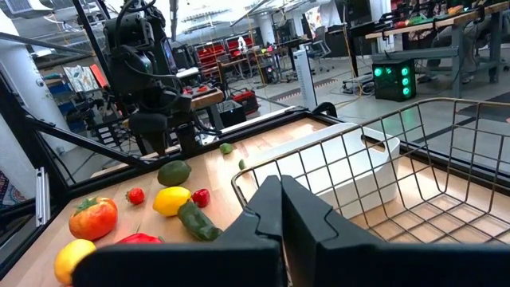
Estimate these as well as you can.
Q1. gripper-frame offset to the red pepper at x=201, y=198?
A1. Left 10.7 centimetres, down 20.1 centimetres, forward 30.6 centimetres.

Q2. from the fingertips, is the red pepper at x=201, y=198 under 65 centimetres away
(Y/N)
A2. Y.

